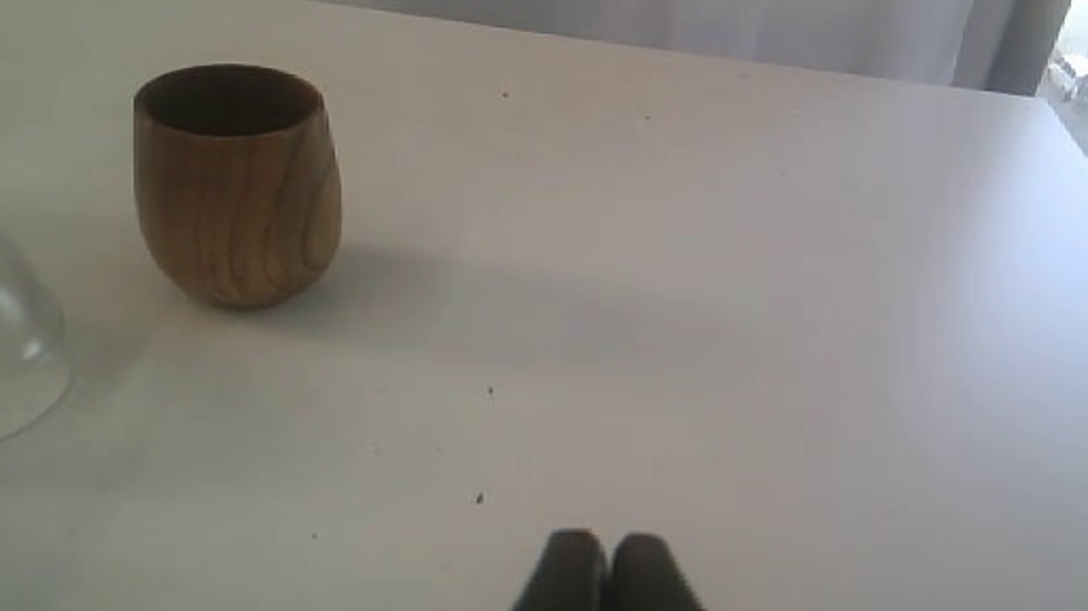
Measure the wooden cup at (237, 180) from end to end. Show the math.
Physical size ~ 9.7 cm
Endpoints: (230, 63), (245, 309)
Apparent size = sqrt((245 - 230)**2 + (309 - 63)**2) = 246 px
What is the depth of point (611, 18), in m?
0.758
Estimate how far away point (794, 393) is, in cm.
42.6
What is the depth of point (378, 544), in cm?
33.4
